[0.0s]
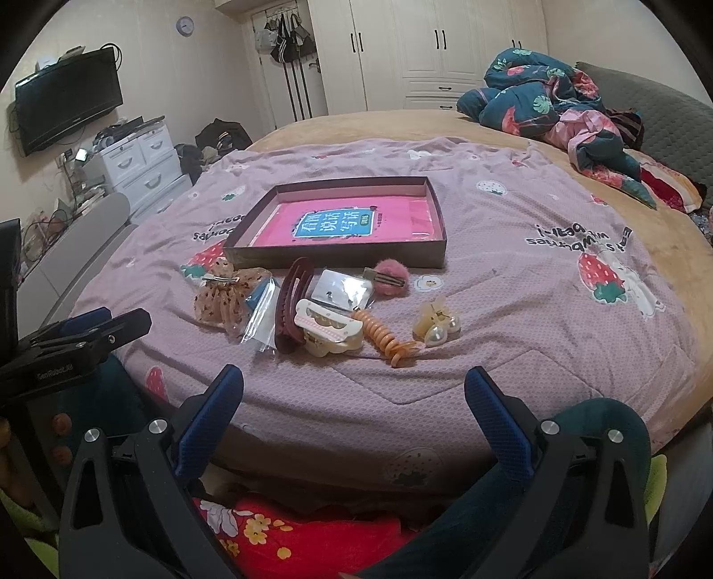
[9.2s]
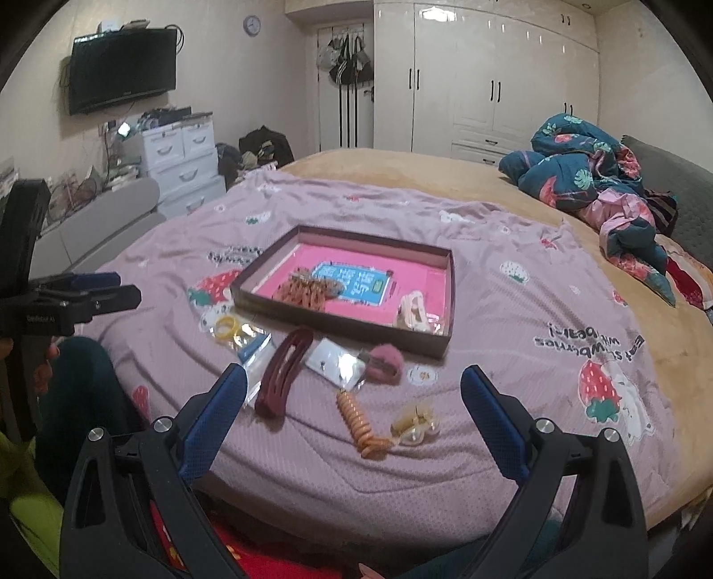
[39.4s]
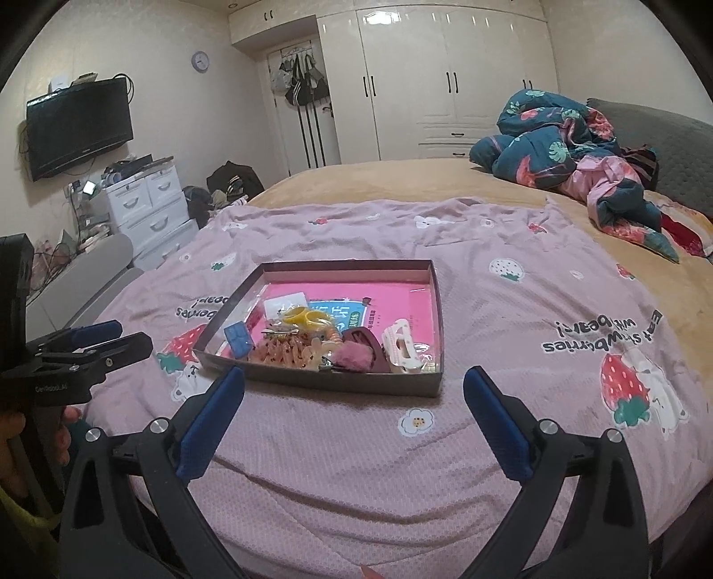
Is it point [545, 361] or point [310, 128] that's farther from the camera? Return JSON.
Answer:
{"value": "point [310, 128]"}
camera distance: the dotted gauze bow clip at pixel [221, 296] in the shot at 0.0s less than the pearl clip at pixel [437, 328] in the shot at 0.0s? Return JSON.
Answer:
{"value": false}
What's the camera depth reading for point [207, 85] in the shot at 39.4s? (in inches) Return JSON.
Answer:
{"value_in": 68.9}
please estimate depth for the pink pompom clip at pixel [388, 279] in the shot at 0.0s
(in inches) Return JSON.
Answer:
{"value_in": 11.5}
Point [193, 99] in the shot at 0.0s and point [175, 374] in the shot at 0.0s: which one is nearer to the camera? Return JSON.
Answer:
{"value": "point [175, 374] in the shot at 0.0s"}
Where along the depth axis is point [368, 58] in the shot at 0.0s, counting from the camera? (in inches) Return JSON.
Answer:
{"value_in": 74.9}
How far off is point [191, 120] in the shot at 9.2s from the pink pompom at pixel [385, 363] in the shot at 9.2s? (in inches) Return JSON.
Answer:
{"value_in": 67.6}
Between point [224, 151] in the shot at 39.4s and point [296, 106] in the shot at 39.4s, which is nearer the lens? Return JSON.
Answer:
{"value": "point [224, 151] in the shot at 39.4s"}
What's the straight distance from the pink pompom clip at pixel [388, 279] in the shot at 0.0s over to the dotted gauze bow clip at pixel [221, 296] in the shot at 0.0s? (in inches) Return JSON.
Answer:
{"value_in": 7.5}
